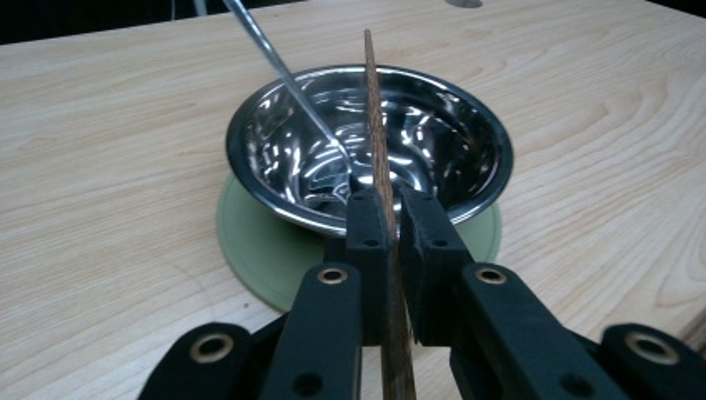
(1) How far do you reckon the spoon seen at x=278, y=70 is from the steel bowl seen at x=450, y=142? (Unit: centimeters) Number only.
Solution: 10.4
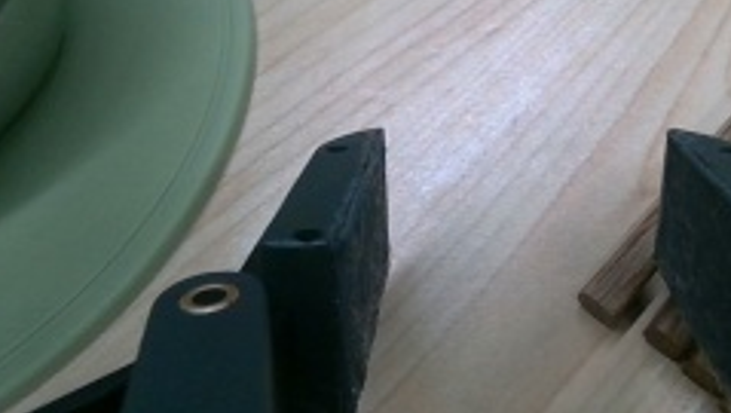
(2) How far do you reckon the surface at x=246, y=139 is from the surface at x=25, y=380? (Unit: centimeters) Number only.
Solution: 5.3
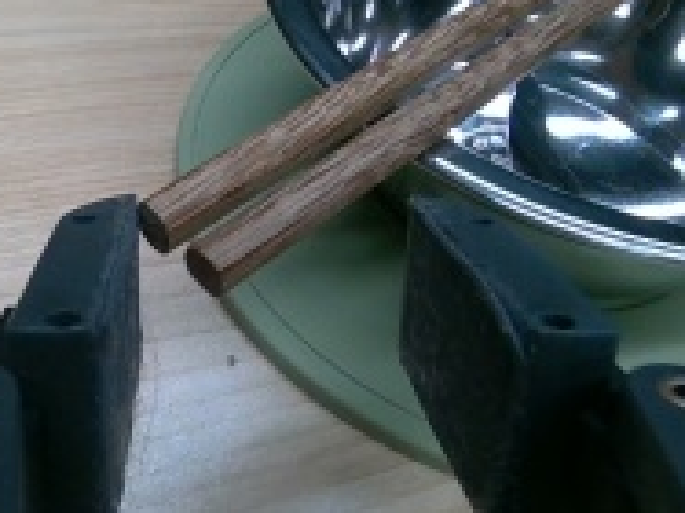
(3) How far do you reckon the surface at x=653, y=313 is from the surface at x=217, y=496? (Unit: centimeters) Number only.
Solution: 9.5
